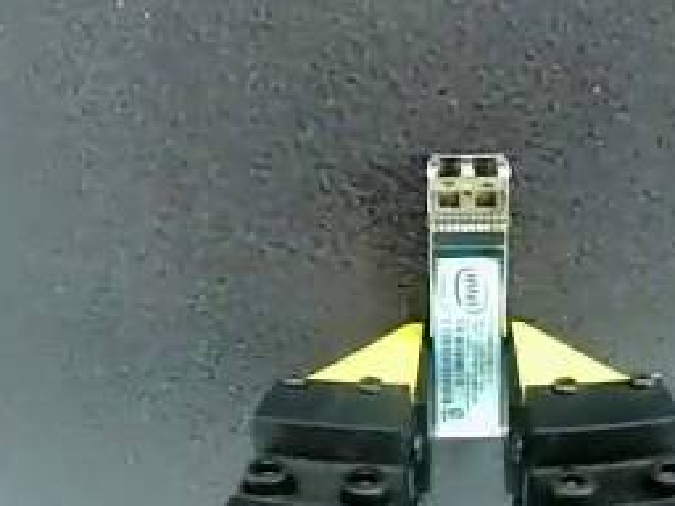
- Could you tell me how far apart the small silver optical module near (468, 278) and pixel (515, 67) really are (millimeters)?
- 39 millimeters
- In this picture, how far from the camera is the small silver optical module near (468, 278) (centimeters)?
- 9.8 centimeters
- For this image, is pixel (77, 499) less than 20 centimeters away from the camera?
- yes
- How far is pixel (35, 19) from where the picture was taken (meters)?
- 0.101 meters
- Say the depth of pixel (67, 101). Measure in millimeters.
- 104 millimeters
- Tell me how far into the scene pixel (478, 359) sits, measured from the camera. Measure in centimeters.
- 10.1 centimeters
